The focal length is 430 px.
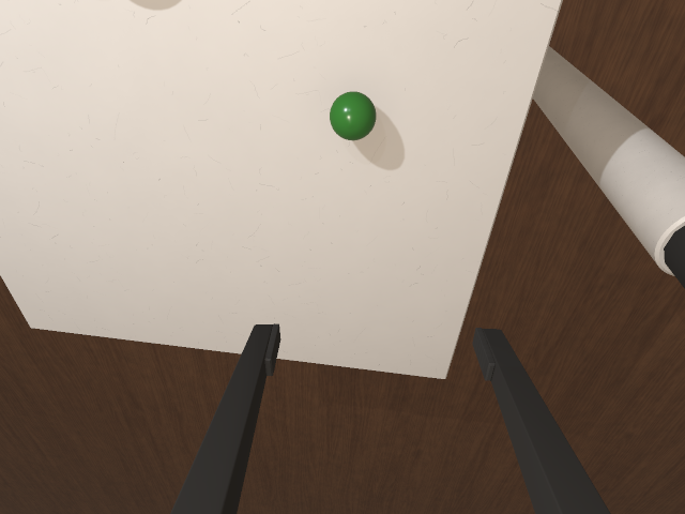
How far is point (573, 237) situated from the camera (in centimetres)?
149.2

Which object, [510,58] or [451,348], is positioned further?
[451,348]

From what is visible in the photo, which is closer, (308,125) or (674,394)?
(308,125)

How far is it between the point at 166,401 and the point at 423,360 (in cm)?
223.0

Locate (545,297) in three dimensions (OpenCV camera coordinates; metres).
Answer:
(0.785, 0.155, 1.665)

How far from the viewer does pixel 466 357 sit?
1.922 m

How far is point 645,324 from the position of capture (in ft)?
5.545

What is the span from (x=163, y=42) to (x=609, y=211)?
146.3 cm

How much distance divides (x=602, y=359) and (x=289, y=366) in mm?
1398

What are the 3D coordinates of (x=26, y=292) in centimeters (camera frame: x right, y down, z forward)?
(-46.3, 5.2, 63.0)

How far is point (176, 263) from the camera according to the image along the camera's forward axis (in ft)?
1.837

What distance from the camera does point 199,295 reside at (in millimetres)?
590

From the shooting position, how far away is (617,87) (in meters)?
1.191

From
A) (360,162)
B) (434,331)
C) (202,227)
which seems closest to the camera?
(360,162)

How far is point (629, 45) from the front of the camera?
112.8 centimetres

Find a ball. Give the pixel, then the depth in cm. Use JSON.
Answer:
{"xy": [352, 116], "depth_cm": 37.4}

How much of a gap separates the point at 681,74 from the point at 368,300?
1191 millimetres

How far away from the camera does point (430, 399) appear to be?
2140 millimetres
